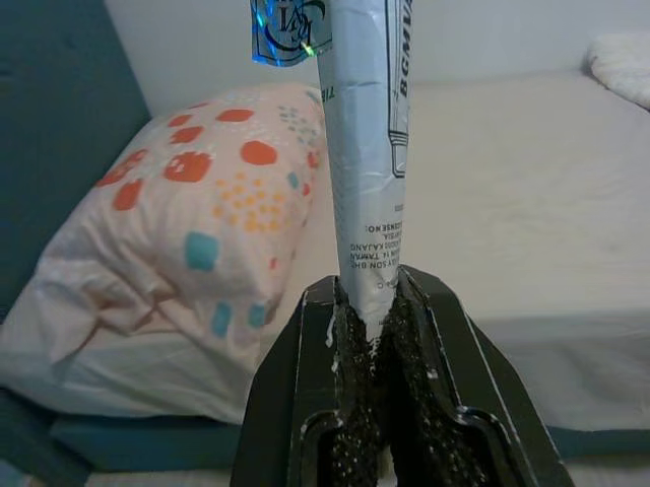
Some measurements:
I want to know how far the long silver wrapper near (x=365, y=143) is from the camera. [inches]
2.8 in
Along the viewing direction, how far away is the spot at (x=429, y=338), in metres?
0.069 m
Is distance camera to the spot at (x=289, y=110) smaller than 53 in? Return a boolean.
true
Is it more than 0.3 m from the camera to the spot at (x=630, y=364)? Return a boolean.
true
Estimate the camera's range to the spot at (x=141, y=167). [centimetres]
61.1 cm
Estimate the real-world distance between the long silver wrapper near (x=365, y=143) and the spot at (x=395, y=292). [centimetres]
2.9 cm
